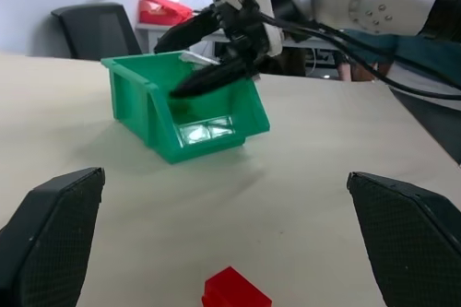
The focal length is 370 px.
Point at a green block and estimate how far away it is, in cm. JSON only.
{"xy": [190, 128], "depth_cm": 38.4}
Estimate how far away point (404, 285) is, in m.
0.07
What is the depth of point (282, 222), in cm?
29.8
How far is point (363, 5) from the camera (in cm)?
32.5
